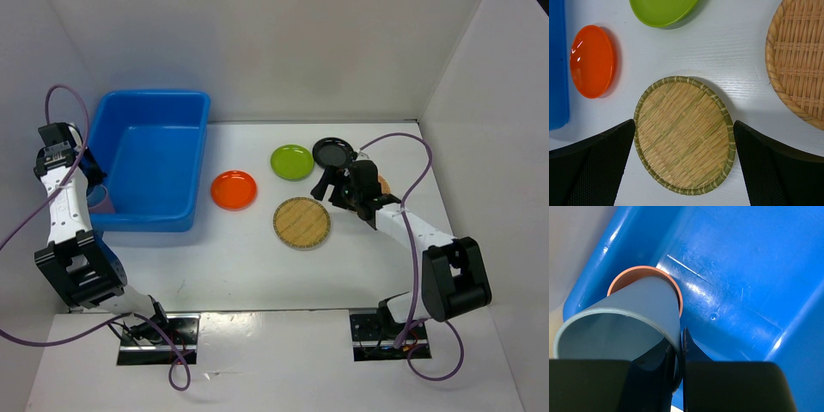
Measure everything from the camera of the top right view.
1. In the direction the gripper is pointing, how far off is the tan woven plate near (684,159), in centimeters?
Approximately 1.8 cm
